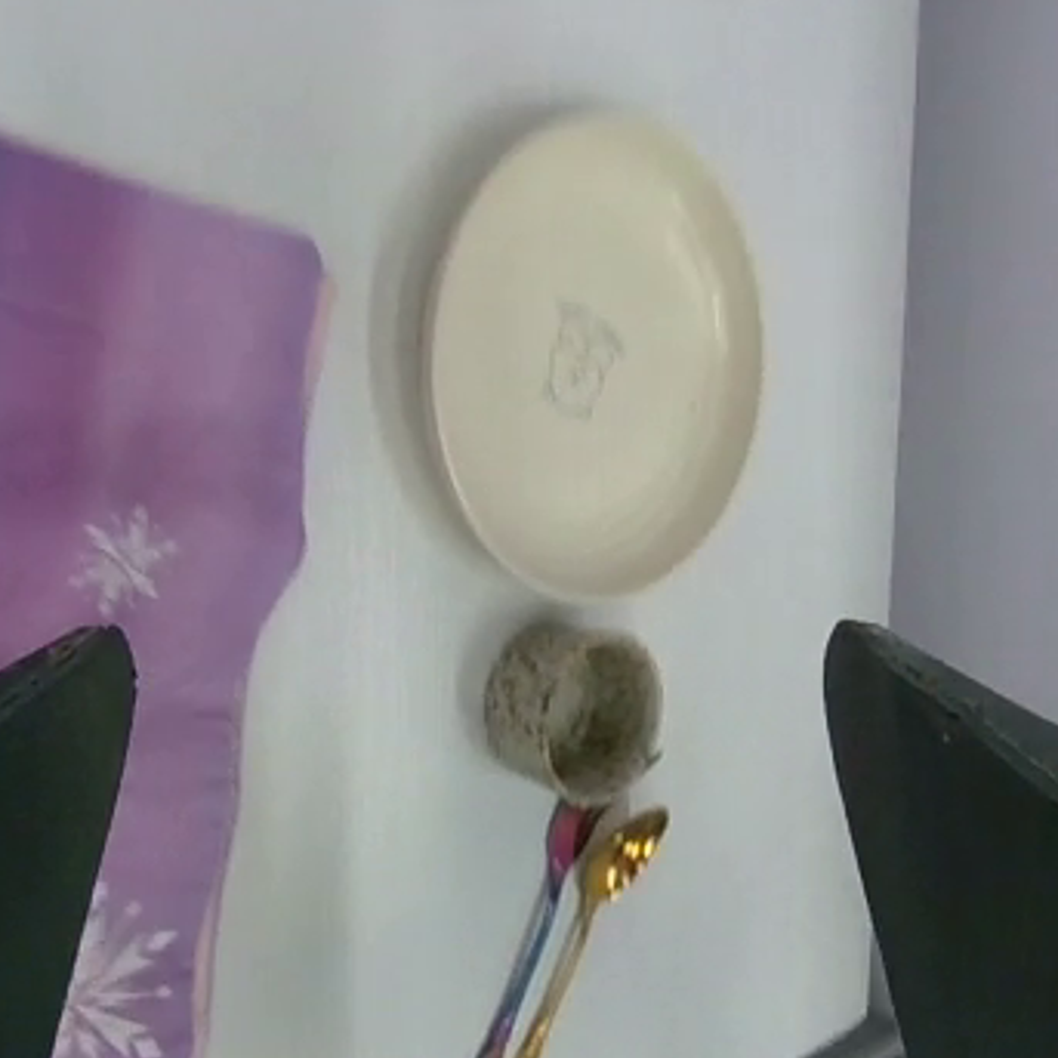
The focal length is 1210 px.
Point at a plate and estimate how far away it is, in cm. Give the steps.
Pixel: (590, 347)
Endpoints: (593, 115), (593, 599)
Size in pixels = 599 - 115 = 484 px
Real size ≈ 20.1 cm
Depth = focal length * real size / size in pixels = 1210 * 20.1 / 484 = 50.2 cm
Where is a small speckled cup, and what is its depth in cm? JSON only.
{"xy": [575, 701], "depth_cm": 51.4}
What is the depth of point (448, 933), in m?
0.49
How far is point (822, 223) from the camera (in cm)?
60.3
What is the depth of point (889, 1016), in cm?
73.8
